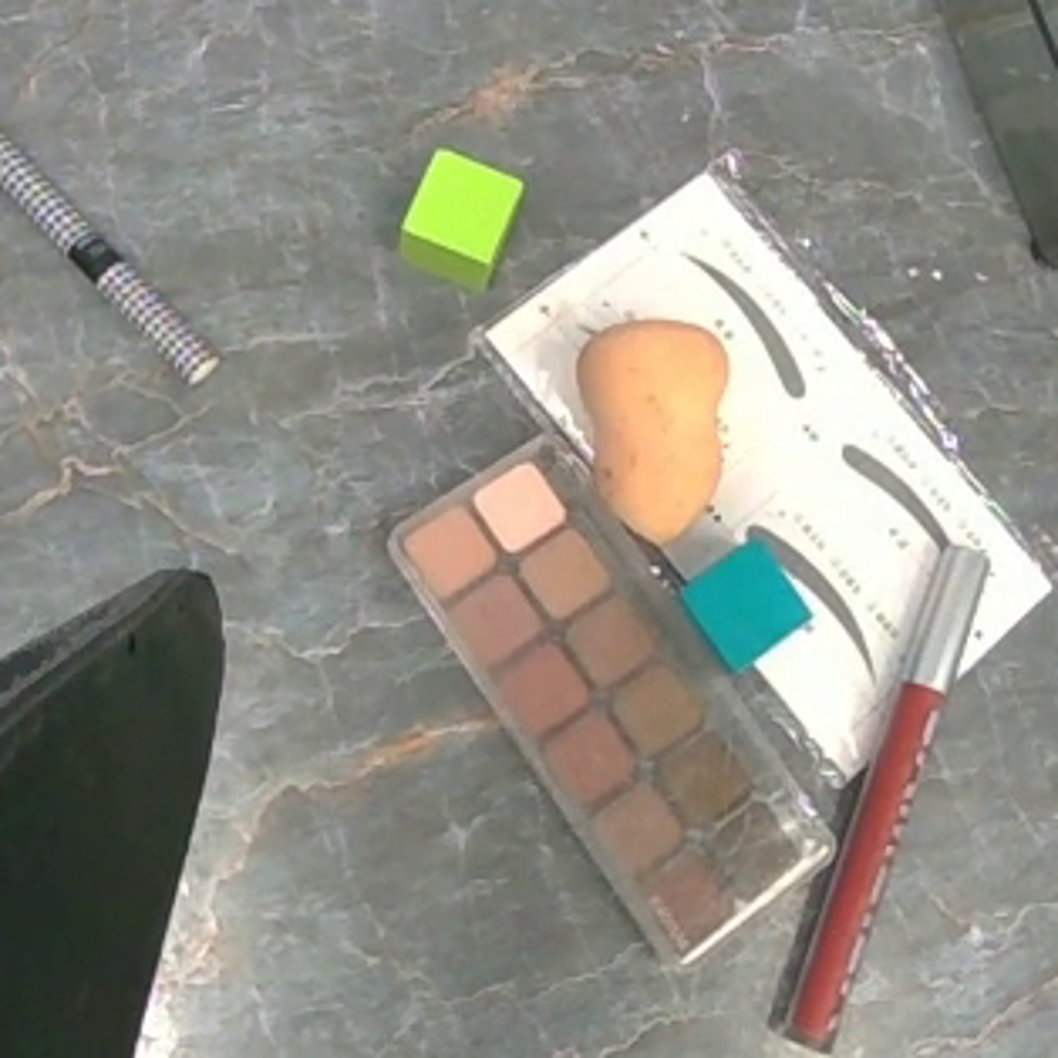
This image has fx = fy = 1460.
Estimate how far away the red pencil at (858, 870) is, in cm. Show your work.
True span ~ 13.2 cm
Endpoints: (800, 1044), (966, 548)
Span in the image = sqrt((966 - 800)**2 + (1044 - 548)**2) = 523 px
Depth = focal length * true span / span in the image = 1460 * 13.2 / 523 = 36.8 cm
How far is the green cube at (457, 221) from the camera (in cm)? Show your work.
True span ~ 3.1 cm
Endpoints: (436, 276), (481, 163)
Span in the image = sqrt((481 - 436)**2 + (276 - 163)**2) = 122 px
Depth = focal length * true span / span in the image = 1460 * 3.1 / 122 = 37.1 cm
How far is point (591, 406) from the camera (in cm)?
36.5
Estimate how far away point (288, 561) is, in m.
0.365
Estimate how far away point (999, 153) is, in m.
0.433
